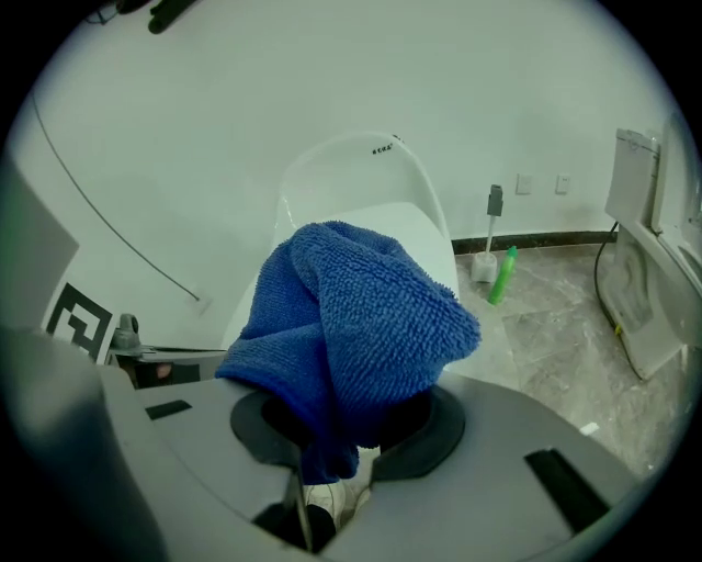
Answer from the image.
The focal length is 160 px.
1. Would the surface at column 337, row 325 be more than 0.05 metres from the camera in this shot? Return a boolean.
true
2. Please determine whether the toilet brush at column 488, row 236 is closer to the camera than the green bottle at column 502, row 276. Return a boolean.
false
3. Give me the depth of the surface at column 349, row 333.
I'd estimate 0.08 metres.
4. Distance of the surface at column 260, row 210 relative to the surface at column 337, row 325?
It's about 0.96 metres.
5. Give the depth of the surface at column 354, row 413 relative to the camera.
I'd say 0.07 metres.
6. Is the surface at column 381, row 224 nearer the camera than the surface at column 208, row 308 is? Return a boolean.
true
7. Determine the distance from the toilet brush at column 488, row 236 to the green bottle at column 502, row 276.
I'd say 0.18 metres.
